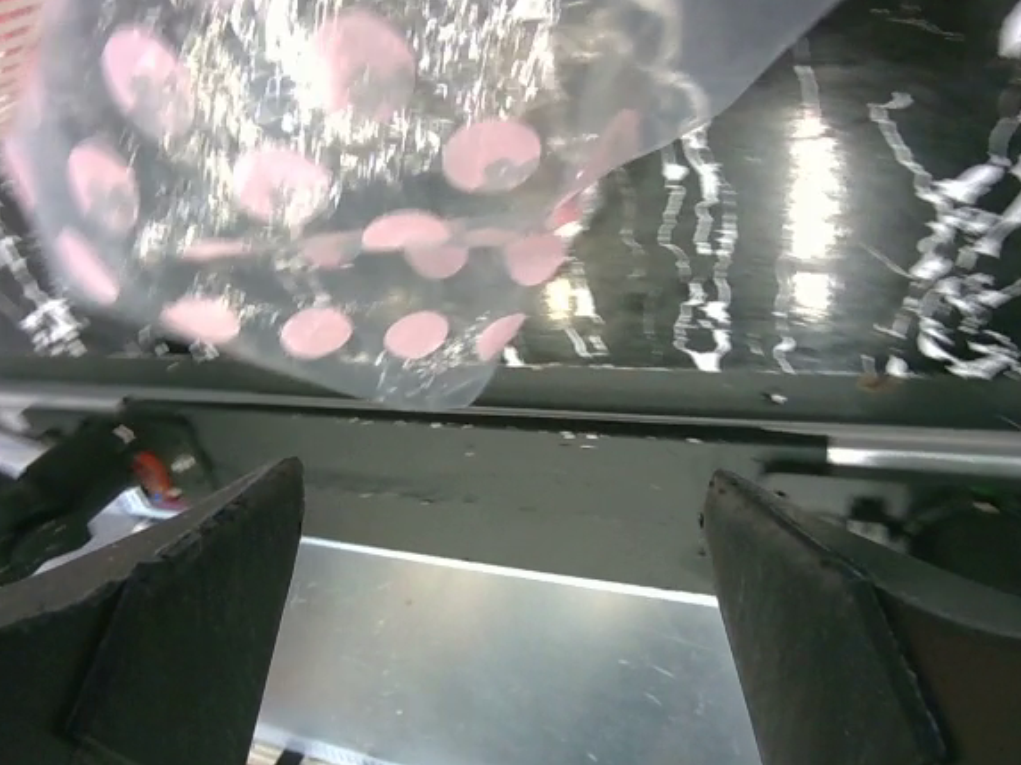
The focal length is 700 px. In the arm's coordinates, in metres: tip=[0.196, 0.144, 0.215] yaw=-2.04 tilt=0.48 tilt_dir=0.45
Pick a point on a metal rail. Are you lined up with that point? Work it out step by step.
Metal rail: pixel (515, 648)
Going straight down, the gripper lands at: (680, 190)
Gap right in the picture ≈ -0.082 m
Gap up in the picture ≈ -0.372 m
Picture right, in the arm's axes = (cos(yaw), sin(yaw)) = (cos(-2.04), sin(-2.04)) = (-0.452, -0.892)
Picture up, in the arm's axes = (-sin(yaw), cos(yaw)) = (0.892, -0.452)
Move = gap right × picture right + gap up × picture up = -0.082 × (-0.452, -0.892) + (-0.372) × (0.892, -0.452) = (-0.295, 0.241) m
New position = tip + move = (0.196, 0.144) + (-0.295, 0.241) = (-0.099, 0.385) m
Distance to move = √((-0.295)² + 0.241²) = 0.381 m
Lined up (within 0.02 m)? 0.381 ≥ 0.02, so no
